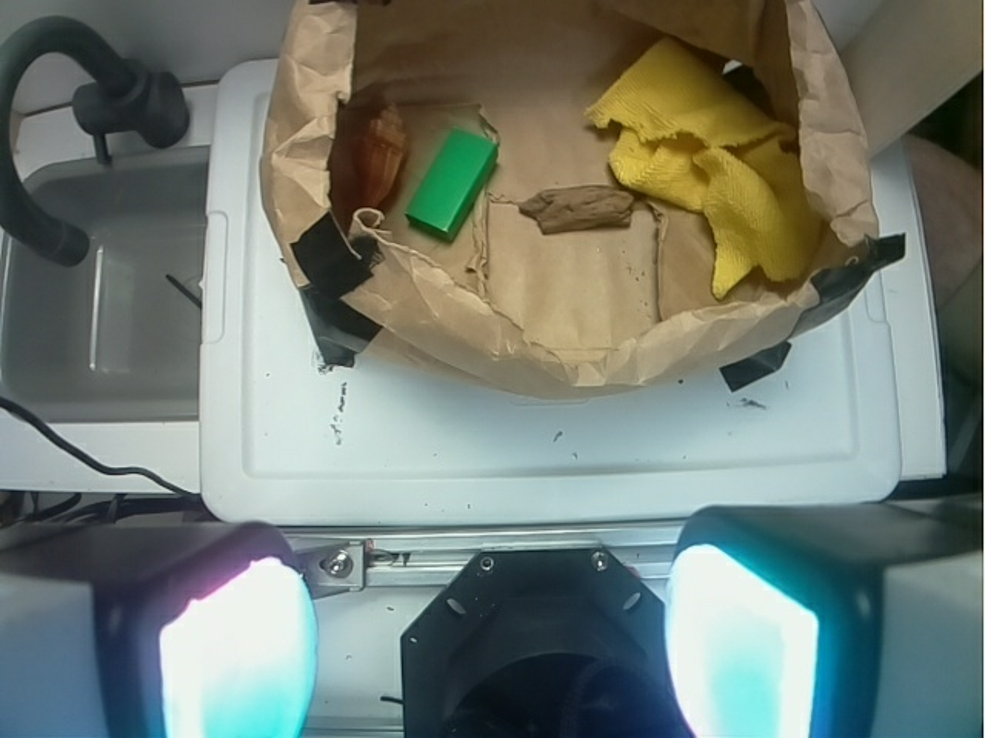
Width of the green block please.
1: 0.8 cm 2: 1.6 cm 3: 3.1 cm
3: 3.1 cm
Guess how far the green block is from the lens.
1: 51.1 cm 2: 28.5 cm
2: 28.5 cm
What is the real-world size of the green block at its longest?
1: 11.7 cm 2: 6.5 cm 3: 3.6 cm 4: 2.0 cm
2: 6.5 cm
